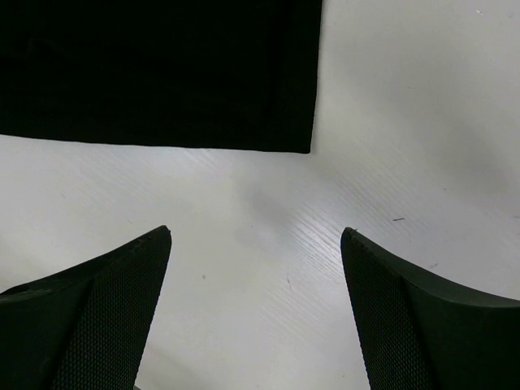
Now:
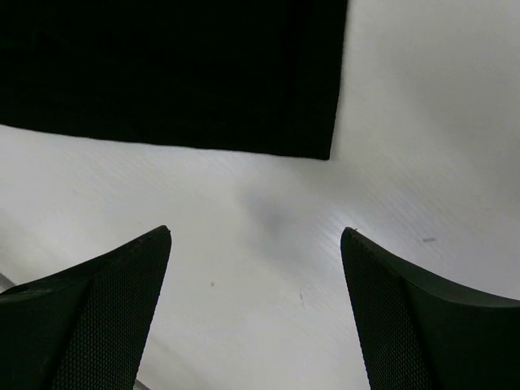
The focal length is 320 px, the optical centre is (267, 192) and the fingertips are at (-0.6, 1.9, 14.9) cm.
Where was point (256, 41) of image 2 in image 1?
[243, 47]
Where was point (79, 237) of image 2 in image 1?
[67, 241]
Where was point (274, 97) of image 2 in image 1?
[260, 98]
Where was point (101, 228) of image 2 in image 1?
[91, 231]
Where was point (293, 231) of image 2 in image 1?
[279, 220]
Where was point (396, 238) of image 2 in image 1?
[370, 220]
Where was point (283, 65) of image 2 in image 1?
[268, 69]
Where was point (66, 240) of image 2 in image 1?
[53, 244]
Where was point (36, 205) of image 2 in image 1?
[22, 210]
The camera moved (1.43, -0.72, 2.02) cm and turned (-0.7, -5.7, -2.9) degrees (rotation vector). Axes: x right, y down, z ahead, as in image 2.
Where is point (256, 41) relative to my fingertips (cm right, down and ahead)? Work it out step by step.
In image 1: (243, 47)
Lens distortion: small
Corrected for the turn = (243, 47) rotated by (0.7, 5.7, 2.9) degrees = (282, 42)
Disparity in x = 282 − 256 = 26 px
Pixels from centre = 282 − 267 = 15 px
Depth = (focal length × move right − pixels from centre × move ahead) / disparity = (320 × 1.43 − 15 × 2.02) / 26 = (457.6 − 30.3) / 26 = 427.3 / 26 = 16.4 cm
Right of the camera = (x − centre x) × depth / focal length = (256 − 267) × 16.4 / 320 = -0.6 cm
Down from the camera = (y − centre y) × depth / focal length = (41 − 192) × 16.4 / 320 = -7.7 cm
From the fingertips = (right, down, depth) − fingertips = (-0.6, -7.7, 16.4) − (-0.6, 1.9, 14.9) = (0.0, -9.6, 1.5) cm
Would the fingertips close on that exact spot? no
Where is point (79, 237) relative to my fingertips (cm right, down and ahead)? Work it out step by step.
In image 1: (67, 241)
Lens distortion: small
Corrected for the turn = (67, 241) rotated by (0.7, 5.7, 2.9) degrees = (107, 226)
Disparity in x = 107 − 79 = 28 px
Pixels from centre = 107 − 267 = -160 px
Depth = (focal length × move right − pixels from centre × move ahead) / disparity = (320 × 1.43 − (-160) × 2.02) / 28 = (457.6 − (-323.2)) / 28 = 780.8 / 28 = 27.9 cm
Right of the camera ≈ -16.6 cm
Down from the camera ≈ 4.0 cm
From the fingertips = (right, down, depth) − fingertips = (-16.6, 4.0, 27.9) − (-0.6, 1.9, 14.9) = (-16.0, 2.1, 13.0) cm
Would the fingertips close on that exact spot? no
